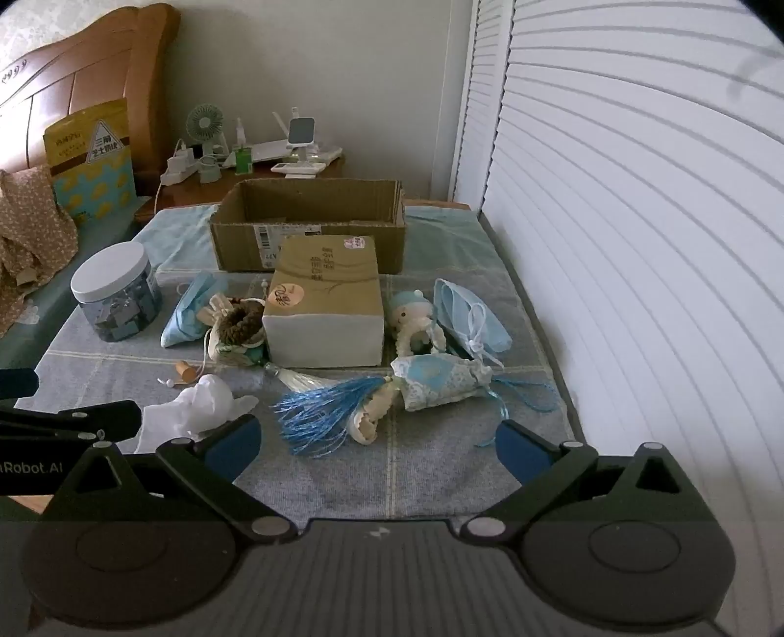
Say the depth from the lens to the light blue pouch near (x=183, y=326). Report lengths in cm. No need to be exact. Looks like 30 cm.
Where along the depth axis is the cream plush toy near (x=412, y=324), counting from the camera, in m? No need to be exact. The camera is 0.30 m from the cream plush toy near (x=412, y=324).
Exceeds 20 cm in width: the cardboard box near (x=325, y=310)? Nope
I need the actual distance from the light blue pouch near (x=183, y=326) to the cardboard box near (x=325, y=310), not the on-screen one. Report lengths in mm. approx 142 mm
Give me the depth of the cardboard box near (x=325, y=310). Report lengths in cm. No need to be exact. The cardboard box near (x=325, y=310) sits about 28 cm away.
